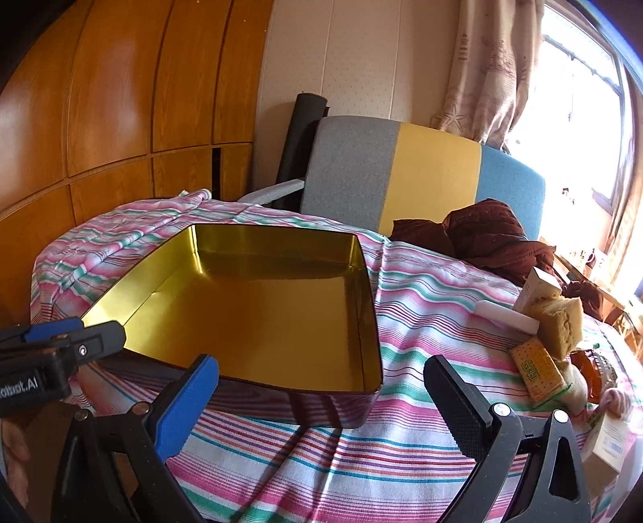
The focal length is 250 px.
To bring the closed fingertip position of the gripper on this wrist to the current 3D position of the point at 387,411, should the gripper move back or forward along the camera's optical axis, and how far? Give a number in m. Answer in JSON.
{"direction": "forward", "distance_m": 0.049}

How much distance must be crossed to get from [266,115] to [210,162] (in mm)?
496

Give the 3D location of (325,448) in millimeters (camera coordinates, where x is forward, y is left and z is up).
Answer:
(152, -3, -121)

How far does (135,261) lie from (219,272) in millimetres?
164

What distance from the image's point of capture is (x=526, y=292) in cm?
29.5

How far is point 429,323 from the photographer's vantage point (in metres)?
0.280

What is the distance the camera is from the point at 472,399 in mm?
69

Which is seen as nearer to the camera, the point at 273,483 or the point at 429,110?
the point at 273,483

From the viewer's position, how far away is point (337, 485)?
0.416 ft

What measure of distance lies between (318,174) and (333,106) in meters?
0.482

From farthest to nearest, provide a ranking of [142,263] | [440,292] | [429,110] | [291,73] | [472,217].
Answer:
[291,73], [429,110], [472,217], [440,292], [142,263]

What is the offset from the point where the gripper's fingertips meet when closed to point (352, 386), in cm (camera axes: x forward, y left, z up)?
(7.3, -2.7, -5.4)

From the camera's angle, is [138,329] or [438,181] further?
[438,181]

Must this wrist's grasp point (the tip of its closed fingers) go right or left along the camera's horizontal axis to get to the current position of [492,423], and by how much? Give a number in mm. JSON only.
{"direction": "right", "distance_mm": 55}

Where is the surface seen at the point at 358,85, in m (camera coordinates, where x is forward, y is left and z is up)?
(0.995, -0.200, 1.052)

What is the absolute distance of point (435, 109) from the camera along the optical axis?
3.070 ft

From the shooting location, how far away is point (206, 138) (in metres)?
0.973

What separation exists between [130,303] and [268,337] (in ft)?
0.585

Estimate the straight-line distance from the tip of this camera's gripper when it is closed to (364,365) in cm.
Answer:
9.9

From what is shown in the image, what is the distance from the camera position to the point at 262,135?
1.312 m

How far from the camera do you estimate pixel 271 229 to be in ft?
1.242

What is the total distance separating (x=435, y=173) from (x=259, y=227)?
84.0 cm

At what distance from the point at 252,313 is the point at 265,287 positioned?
0.053 metres

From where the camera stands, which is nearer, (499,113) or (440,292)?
(440,292)

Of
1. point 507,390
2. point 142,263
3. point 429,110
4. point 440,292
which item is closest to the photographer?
point 507,390

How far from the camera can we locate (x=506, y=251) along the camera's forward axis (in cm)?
40.2

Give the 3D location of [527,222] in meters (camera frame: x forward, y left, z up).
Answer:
(0.782, -0.906, 0.265)
